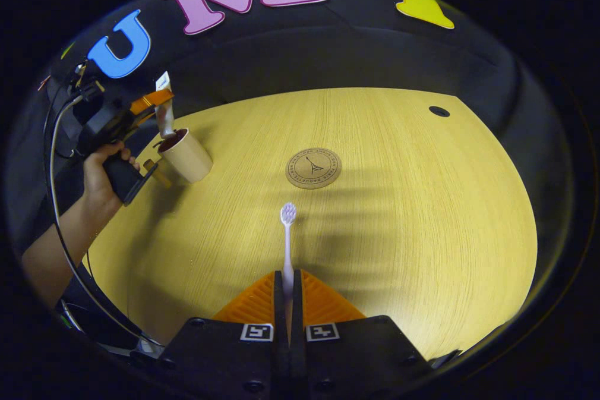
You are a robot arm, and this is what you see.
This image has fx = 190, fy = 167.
Sorting the image centre and the cup by x descending, which comes first, the object or the centre?
Answer: the centre
Using clock directions with 12 straight ahead, is the cup nearer 9 o'clock or 3 o'clock for someone in front of the camera facing it?
Answer: 3 o'clock
